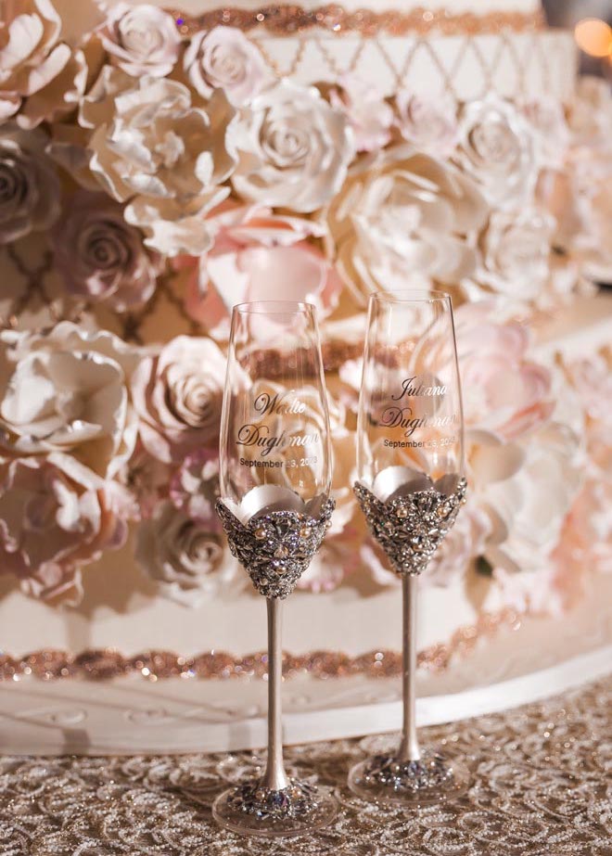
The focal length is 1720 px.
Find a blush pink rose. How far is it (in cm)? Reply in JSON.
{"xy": [259, 265], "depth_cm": 92.4}
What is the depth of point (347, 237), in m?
0.946
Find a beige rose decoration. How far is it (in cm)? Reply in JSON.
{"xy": [159, 157], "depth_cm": 88.1}
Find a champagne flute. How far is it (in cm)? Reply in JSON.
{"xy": [275, 520], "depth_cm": 80.1}
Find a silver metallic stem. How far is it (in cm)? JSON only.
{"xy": [274, 699], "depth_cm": 83.0}
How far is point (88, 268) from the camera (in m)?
0.911
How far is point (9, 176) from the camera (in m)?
0.897
